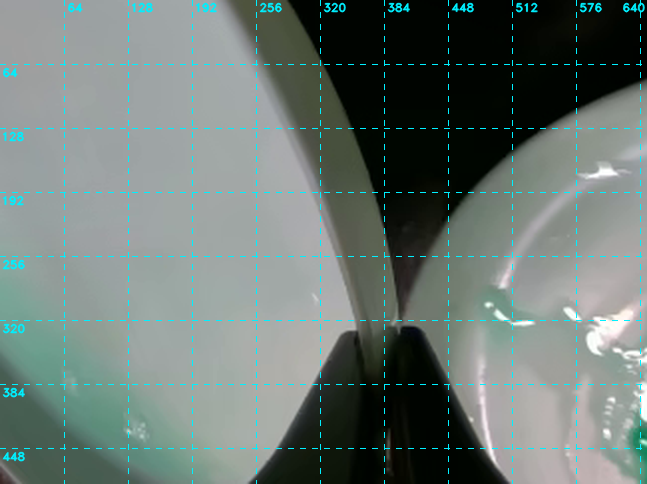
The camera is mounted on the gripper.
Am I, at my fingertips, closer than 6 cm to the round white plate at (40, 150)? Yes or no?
no
